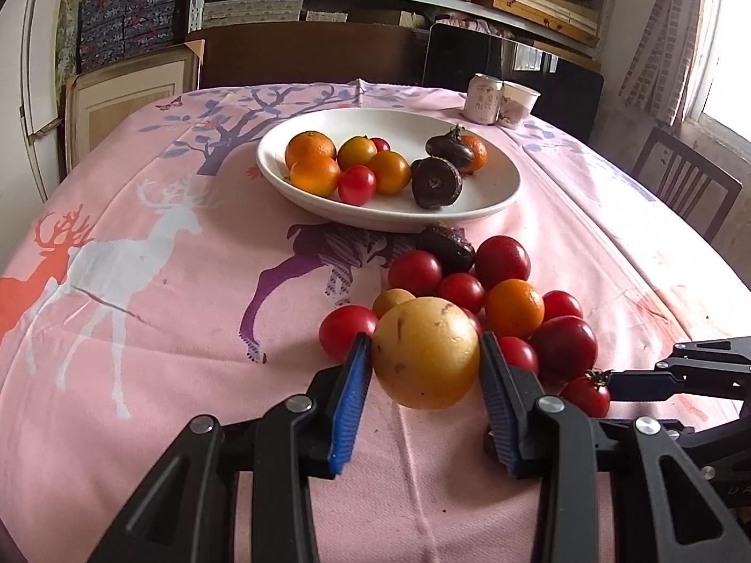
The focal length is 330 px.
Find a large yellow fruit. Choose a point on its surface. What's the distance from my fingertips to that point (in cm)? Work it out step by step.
Where the fingertips would meet: at (423, 346), depth ≈ 13.1 cm
Large yellow fruit: at (427, 360), depth ≈ 10.5 cm
Forward = object depth − fingertip depth = 10.5 − 13.1 = -2.6 cm
Right of the fingertips ≈ 0.1 cm
Down from the fingertips ≈ -0.2 cm
Distance = √(forward² + right² + down²) = √((-2.6)² + 0.1² + (-0.2)²) = 2.6 cm
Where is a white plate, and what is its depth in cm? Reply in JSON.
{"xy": [483, 197], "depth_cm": 31.2}
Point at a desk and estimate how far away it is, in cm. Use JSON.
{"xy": [160, 283], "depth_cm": 16.6}
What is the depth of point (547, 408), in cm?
7.5
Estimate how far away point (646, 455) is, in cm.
5.3
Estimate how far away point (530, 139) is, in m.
0.548
